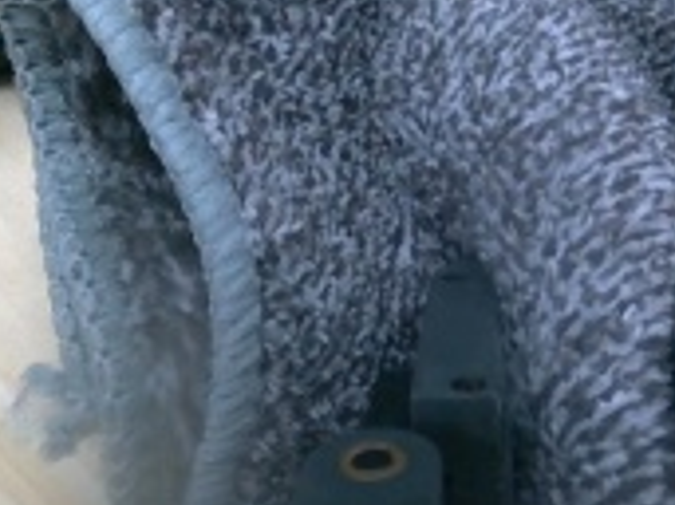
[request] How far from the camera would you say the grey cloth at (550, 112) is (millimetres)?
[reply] 86 millimetres
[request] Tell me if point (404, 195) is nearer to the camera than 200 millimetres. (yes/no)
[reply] Yes
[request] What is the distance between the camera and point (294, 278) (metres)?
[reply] 0.088 metres
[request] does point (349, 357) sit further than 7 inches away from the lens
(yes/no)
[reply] No
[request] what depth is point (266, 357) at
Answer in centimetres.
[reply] 8.7 centimetres
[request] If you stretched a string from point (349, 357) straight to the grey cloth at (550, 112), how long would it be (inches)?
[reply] 1.3 inches
